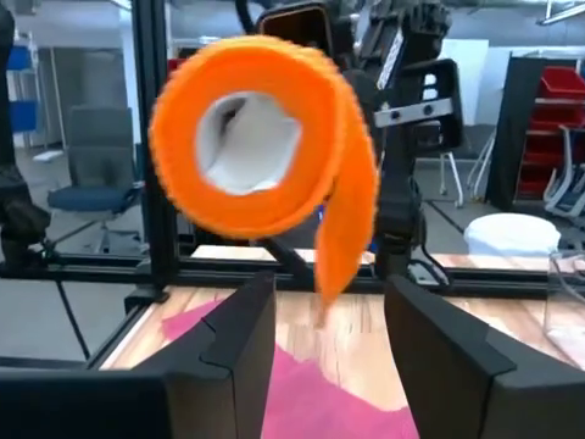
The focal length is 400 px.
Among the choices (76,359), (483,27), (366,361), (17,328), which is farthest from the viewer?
(483,27)

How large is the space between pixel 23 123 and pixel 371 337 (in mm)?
3974

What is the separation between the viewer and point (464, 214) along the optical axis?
151.44 inches

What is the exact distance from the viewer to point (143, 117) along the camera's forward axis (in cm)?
54.0

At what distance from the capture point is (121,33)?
378.2cm

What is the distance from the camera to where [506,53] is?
13.648 ft

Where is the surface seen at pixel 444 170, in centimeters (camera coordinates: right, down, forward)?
(180.8, -58.8, 468.4)

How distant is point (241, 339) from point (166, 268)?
1.879ft

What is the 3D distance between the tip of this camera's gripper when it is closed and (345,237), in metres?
0.014

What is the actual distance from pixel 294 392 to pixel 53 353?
1.725m

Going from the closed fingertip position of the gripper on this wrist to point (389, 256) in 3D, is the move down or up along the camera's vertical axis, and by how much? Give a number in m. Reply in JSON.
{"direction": "down", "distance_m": 0.037}

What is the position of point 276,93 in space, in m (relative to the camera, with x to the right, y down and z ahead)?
(-0.003, -0.026, 0.082)

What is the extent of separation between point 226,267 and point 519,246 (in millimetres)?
1343

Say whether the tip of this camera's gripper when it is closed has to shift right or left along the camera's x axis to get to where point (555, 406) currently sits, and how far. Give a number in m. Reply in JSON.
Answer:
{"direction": "right", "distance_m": 0.020}

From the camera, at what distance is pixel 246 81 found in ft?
0.268

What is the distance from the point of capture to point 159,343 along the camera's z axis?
1.541 ft

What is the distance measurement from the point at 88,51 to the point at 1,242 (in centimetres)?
380.7

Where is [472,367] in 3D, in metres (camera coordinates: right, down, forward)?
(0.029, 0.024, 0.063)

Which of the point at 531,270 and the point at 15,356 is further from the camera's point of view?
the point at 15,356

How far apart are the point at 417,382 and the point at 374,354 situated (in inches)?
15.74

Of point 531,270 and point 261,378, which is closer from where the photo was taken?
point 261,378

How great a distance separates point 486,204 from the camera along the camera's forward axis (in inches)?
163.59

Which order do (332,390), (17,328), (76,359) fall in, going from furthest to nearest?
(17,328) > (76,359) > (332,390)

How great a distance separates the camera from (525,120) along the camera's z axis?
3.612m

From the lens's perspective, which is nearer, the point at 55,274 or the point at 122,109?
the point at 55,274

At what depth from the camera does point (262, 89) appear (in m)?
0.082

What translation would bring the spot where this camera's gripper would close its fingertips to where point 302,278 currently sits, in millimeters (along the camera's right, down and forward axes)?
(4, 72, 498)
